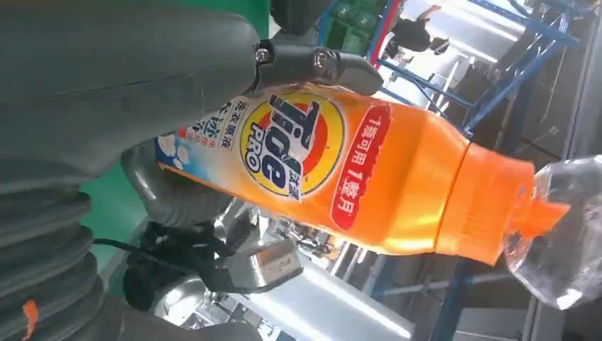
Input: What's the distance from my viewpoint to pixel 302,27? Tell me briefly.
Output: Roughly 31.6in.
